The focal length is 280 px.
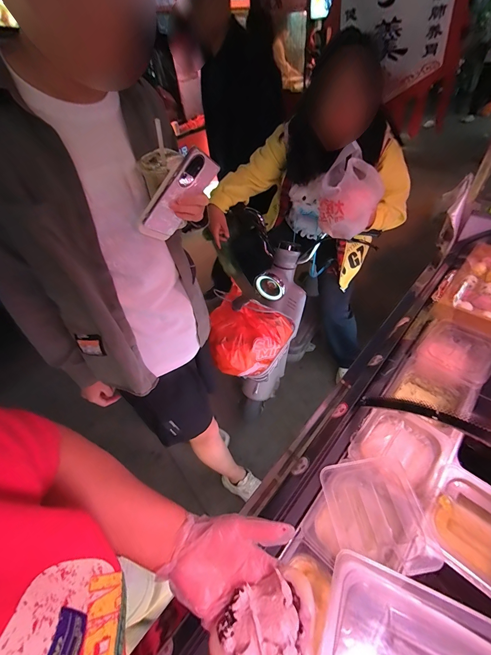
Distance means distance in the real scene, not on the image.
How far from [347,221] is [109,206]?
0.718m

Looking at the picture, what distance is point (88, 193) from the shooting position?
51.4 centimetres

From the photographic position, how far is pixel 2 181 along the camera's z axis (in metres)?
0.439

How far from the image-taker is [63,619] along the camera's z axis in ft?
0.682

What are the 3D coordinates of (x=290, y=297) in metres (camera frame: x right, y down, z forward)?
(0.197, -0.130, 1.228)

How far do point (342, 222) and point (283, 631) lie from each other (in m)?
0.965

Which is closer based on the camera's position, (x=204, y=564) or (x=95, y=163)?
(x=204, y=564)

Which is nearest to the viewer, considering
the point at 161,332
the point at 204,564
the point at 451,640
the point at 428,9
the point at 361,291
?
the point at 204,564

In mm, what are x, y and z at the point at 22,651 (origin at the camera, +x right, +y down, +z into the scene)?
(-139, 202, 177)

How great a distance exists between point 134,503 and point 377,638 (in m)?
0.399

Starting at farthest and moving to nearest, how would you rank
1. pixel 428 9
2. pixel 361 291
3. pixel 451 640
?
pixel 361 291 → pixel 428 9 → pixel 451 640

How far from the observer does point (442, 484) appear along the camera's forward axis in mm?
550

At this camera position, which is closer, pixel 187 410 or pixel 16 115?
pixel 16 115

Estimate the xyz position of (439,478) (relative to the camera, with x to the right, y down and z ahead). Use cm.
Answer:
(37.9, 29.5, 55.4)

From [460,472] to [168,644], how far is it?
58.7cm

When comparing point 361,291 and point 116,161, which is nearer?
point 116,161

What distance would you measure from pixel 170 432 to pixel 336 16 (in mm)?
1576

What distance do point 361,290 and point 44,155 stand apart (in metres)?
2.122

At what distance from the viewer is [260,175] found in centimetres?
116.3

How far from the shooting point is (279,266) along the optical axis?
118.5 centimetres

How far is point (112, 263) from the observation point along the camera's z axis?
1.963ft

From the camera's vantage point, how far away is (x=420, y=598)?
0.409 meters

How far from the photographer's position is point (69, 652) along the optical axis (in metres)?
0.205
